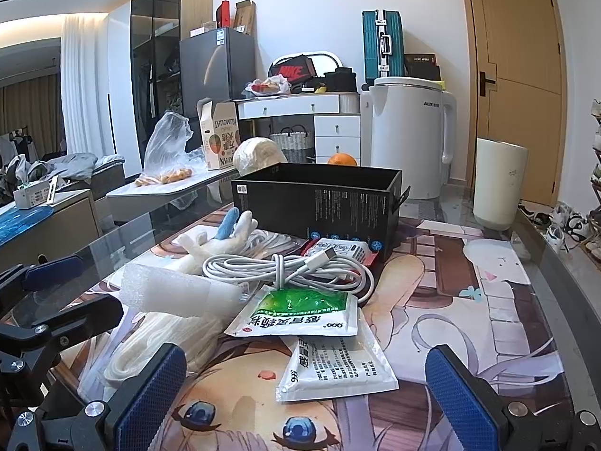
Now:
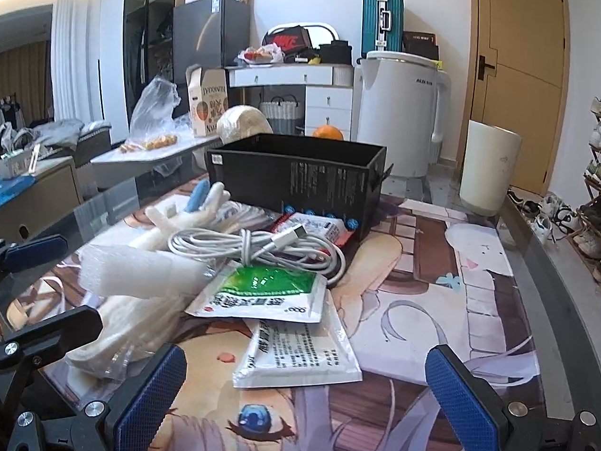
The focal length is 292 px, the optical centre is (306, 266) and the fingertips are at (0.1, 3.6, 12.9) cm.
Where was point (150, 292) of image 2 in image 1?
[190, 311]
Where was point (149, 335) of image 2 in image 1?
[189, 356]
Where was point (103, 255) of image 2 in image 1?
[146, 272]
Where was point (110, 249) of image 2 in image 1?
[151, 268]
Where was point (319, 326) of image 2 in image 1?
[355, 341]
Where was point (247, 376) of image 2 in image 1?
[290, 390]
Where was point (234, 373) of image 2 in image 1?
[277, 388]
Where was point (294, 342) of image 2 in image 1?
[332, 357]
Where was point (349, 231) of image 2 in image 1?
[373, 252]
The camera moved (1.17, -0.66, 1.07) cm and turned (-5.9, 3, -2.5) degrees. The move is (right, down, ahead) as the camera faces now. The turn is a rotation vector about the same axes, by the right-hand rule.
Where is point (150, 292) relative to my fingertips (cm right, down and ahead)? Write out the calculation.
Same point in image 1: (190, 311)
Lens distortion: too large to triangulate
Depth by eye ~ 14.2 cm
Right of the camera ~ -8.5 cm
Down from the camera ~ 1.4 cm
Offset = (right, down, depth) - fingertips = (-8.5, 1.4, 14.2) - (0.1, 3.6, 12.9) = (-8.6, -2.2, 1.3) cm
Is that point where the fingertips would close? no
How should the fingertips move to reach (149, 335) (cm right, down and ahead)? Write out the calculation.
Same point in image 1: (189, 356)
Lens distortion: too large to triangulate
Depth by eye ~ 15.5 cm
Right of the camera ~ -9.5 cm
Down from the camera ~ 4.2 cm
Offset = (right, down, depth) - fingertips = (-9.5, 4.2, 15.5) - (0.1, 3.6, 12.9) = (-9.6, 0.6, 2.6) cm
Is that point where the fingertips would close? no
